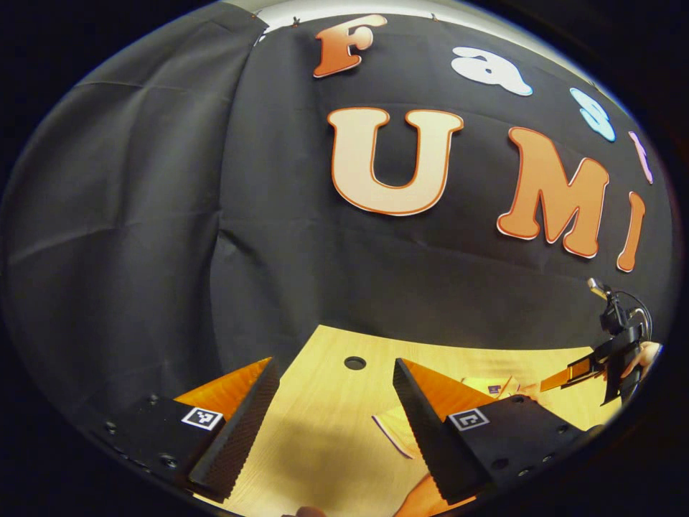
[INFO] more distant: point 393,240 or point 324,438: point 393,240
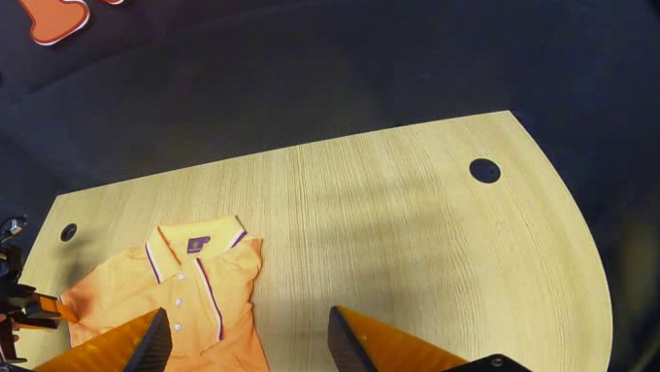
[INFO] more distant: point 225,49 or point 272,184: point 272,184
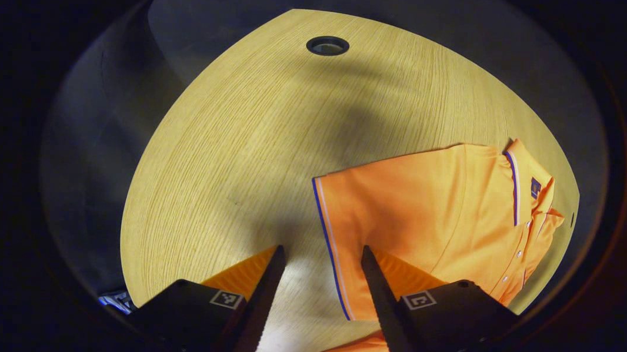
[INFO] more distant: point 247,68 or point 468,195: point 247,68
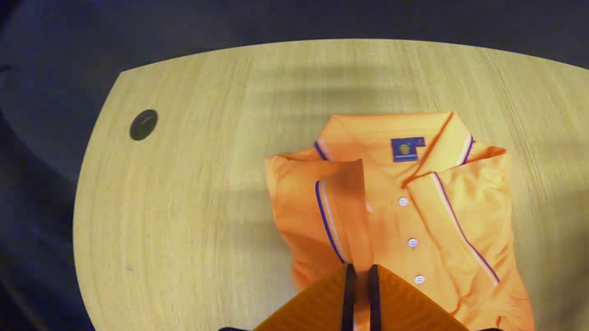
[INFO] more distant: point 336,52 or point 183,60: point 183,60
